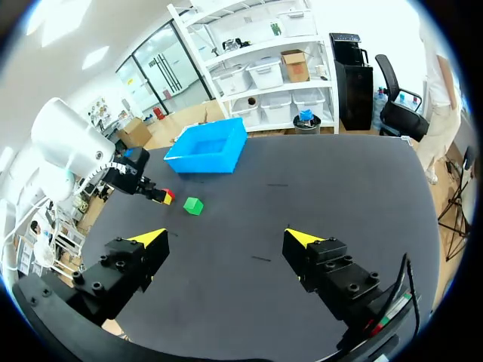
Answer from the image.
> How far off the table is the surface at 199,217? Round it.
Relative to the table, the height of the surface at 199,217 is 0 centimetres.
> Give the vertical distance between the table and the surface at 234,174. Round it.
Measured up from the table, the surface at 234,174 is at 0 centimetres.
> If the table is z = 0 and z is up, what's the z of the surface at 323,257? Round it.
The surface at 323,257 is 19 centimetres above the table.
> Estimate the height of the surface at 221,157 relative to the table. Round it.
Relative to the table, the height of the surface at 221,157 is 6 centimetres.
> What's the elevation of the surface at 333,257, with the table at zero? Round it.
The surface at 333,257 is 18 centimetres above the table.
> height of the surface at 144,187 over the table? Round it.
The surface at 144,187 is 11 centimetres above the table.
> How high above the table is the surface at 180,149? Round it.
Measured up from the table, the surface at 180,149 is at 5 centimetres.
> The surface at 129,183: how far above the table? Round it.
Relative to the table, the height of the surface at 129,183 is 15 centimetres.
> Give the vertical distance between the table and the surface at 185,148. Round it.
Relative to the table, the height of the surface at 185,148 is 3 centimetres.
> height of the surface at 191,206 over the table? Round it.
Relative to the table, the height of the surface at 191,206 is 3 centimetres.
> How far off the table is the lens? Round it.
The camera is 27 centimetres above the table.
